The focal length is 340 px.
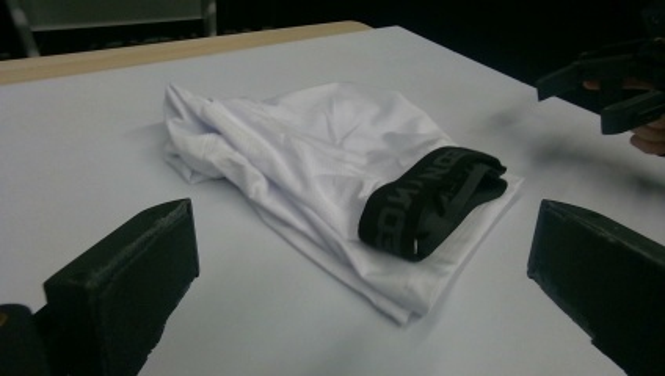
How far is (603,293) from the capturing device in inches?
2.69

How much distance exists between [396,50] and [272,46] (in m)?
0.20

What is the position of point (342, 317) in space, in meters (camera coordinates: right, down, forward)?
(0.005, 0.070, 0.185)

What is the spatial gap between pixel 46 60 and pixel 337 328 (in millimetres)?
421

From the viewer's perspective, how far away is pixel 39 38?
4.536 feet

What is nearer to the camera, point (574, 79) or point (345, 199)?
point (345, 199)

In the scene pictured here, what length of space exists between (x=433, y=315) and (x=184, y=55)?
1.389 feet

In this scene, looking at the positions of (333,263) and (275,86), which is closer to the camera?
(333,263)

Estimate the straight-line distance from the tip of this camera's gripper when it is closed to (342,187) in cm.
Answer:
12.6

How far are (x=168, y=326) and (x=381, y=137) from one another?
0.787 ft

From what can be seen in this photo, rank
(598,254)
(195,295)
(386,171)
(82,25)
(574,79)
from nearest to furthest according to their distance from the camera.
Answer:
(598,254), (195,295), (386,171), (574,79), (82,25)

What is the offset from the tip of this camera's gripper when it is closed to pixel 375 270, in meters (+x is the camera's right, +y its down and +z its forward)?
(0.017, 0.043, 0.095)

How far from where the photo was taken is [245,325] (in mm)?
171

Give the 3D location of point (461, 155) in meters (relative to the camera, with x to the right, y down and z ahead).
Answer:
(0.095, -0.024, 0.250)

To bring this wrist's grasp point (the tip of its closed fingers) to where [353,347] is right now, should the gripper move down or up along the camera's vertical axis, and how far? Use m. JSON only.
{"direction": "down", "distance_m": 0.074}

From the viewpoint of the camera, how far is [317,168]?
0.820 feet

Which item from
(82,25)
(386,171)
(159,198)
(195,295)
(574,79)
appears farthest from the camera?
(82,25)

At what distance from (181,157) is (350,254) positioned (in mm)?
142

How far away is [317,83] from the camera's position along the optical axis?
1.292 ft

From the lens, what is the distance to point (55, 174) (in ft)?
0.73

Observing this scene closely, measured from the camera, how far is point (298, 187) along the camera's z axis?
0.23 meters

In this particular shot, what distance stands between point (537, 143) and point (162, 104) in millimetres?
396

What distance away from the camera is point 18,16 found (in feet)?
4.19

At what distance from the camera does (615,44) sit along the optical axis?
0.34 meters

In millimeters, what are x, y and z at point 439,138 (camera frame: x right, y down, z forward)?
(105, -49, 332)

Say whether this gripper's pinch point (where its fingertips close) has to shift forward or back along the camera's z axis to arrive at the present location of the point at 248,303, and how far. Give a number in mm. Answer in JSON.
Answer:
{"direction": "forward", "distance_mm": 67}

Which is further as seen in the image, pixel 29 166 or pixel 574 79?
pixel 574 79
